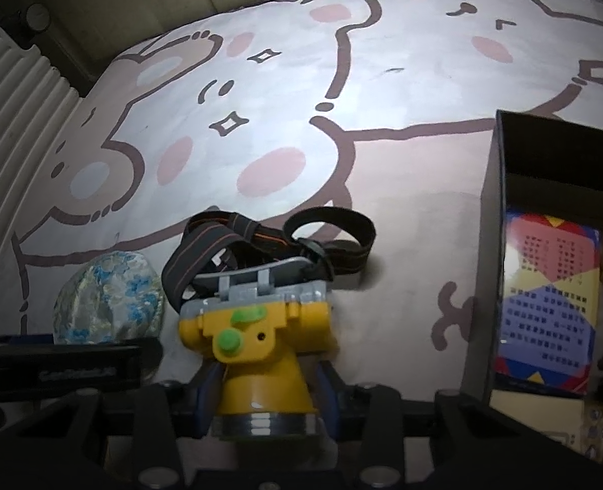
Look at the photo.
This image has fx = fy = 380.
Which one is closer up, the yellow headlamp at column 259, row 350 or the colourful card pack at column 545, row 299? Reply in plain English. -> The yellow headlamp is nearer.
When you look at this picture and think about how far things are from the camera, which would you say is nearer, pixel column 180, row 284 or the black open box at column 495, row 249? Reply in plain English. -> The black open box at column 495, row 249, by the look of it.
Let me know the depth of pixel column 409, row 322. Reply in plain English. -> 18.7 centimetres.
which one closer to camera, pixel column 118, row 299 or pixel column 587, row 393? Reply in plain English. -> pixel column 587, row 393
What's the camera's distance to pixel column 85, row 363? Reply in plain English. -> The camera is 13.8 centimetres from pixel column 85, row 363.
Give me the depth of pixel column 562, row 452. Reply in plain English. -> It's roughly 5.2 centimetres from the lens.
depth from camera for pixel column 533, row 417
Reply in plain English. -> It's about 12.4 centimetres away.
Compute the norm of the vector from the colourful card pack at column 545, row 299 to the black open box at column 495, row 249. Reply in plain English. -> Just about 4.9 centimetres.
